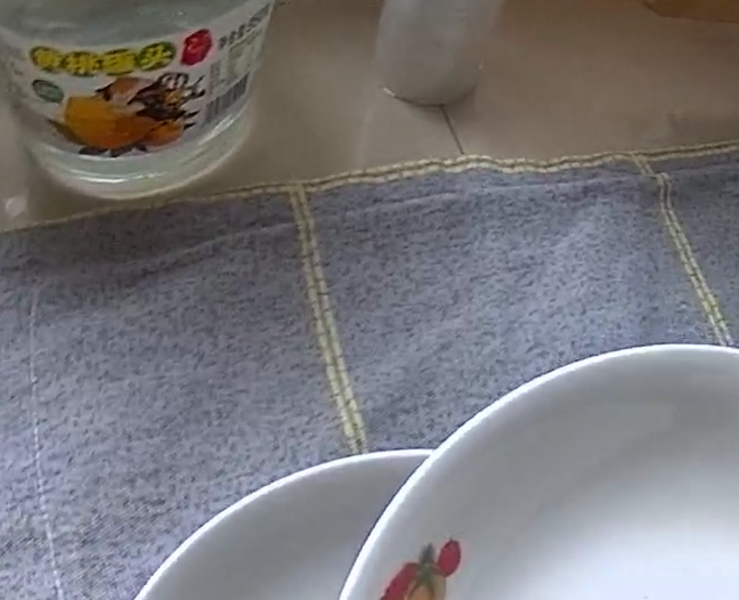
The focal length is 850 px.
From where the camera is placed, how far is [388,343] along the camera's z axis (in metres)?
0.29

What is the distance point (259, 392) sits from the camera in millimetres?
275

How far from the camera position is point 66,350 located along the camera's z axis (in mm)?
272

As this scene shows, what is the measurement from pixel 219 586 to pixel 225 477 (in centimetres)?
5.2

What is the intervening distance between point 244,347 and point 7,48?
12.9 cm

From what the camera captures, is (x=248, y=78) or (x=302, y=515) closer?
(x=302, y=515)

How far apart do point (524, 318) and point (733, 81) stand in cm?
20.8

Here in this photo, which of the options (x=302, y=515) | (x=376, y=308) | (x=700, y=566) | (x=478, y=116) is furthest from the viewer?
(x=478, y=116)

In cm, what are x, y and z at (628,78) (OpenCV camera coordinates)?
(12.0, -11.1, 39.1)

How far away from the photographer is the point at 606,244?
320 mm

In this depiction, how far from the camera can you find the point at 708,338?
30.8 centimetres

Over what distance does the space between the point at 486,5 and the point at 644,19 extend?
141 millimetres

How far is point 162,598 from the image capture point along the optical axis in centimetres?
19.7

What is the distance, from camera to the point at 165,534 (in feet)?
0.80

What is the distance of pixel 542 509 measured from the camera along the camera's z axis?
0.16 m

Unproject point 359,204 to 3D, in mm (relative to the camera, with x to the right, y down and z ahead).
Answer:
(-4, -36, 319)

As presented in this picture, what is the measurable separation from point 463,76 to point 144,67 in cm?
14.8

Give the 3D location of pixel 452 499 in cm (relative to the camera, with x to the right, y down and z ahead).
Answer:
(1.5, 3.6, 15.0)

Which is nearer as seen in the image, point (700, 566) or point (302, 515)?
point (700, 566)

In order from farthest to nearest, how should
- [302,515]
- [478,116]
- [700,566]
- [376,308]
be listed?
[478,116] > [376,308] > [302,515] > [700,566]

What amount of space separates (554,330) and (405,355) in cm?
5.4

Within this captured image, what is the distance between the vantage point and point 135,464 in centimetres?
25.3

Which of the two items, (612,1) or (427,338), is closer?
(427,338)
